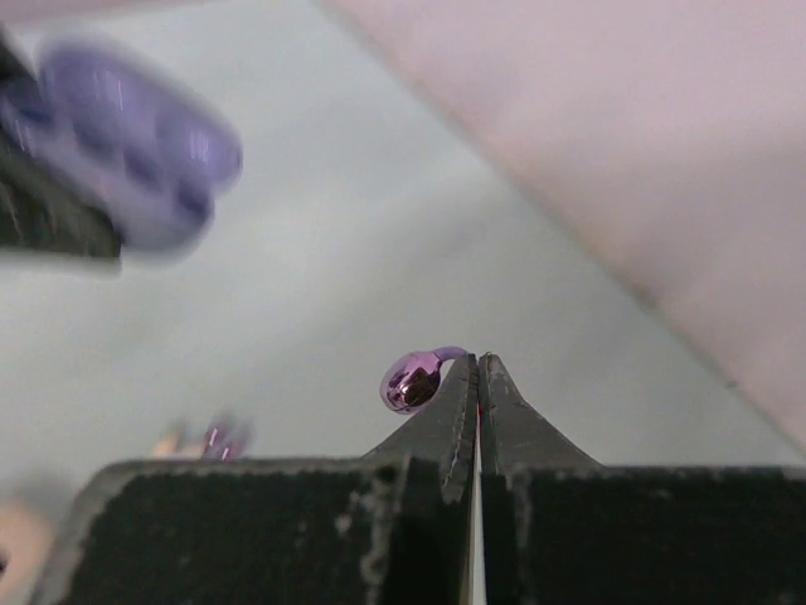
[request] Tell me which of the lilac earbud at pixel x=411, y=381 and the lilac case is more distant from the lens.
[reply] The lilac case
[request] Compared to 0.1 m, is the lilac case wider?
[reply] No
